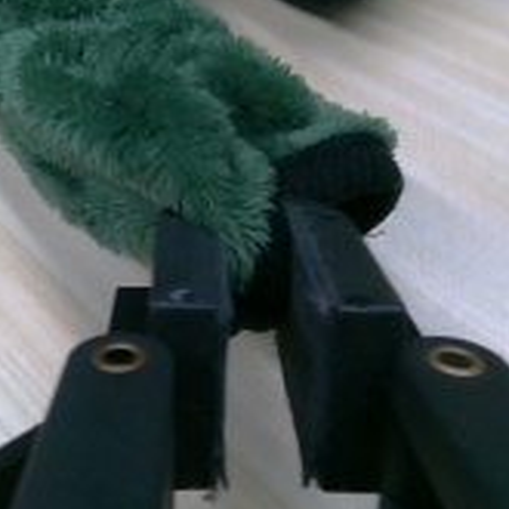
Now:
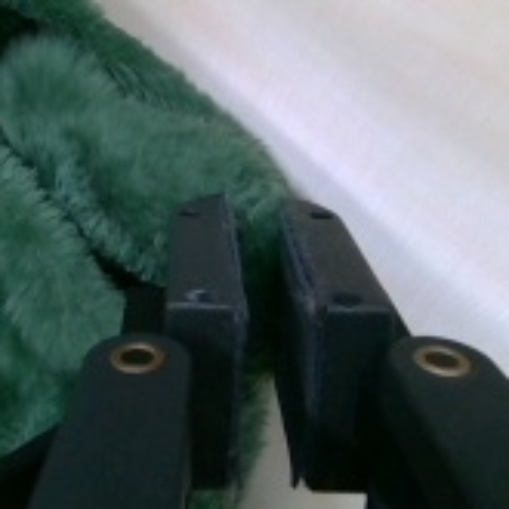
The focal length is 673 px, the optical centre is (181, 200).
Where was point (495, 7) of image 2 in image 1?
out of view
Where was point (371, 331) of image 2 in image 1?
on the gripper
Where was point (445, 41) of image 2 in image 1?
out of view
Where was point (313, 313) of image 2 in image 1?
on the gripper
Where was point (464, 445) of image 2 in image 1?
on the gripper
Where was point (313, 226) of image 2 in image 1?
on the gripper
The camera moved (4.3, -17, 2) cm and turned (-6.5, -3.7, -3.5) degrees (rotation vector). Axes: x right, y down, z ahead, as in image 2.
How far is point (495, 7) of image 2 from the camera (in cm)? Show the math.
In image 1: out of view, so can't triangulate
Depth by eye ≈ 20.4 cm
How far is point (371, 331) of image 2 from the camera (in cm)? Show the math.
In image 1: it moves with the camera, so can't triangulate
Depth by eye ≈ 7.2 cm
